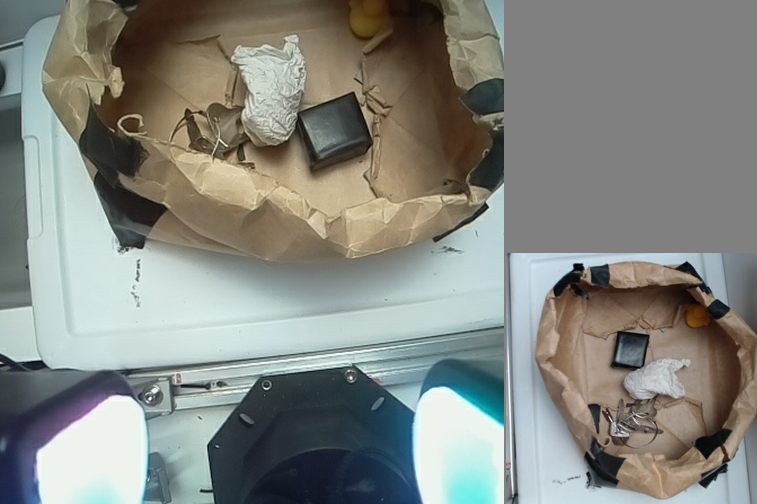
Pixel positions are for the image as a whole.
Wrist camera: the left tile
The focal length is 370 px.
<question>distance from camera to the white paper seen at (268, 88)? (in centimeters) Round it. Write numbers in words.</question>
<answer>Twenty-five centimetres.</answer>
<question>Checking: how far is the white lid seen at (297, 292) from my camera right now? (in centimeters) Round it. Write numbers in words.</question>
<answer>Twenty-eight centimetres.</answer>
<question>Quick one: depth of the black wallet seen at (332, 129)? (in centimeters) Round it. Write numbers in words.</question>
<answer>Twenty-seven centimetres.</answer>
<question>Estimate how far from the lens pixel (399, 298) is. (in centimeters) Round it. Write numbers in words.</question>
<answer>Twenty-eight centimetres.</answer>
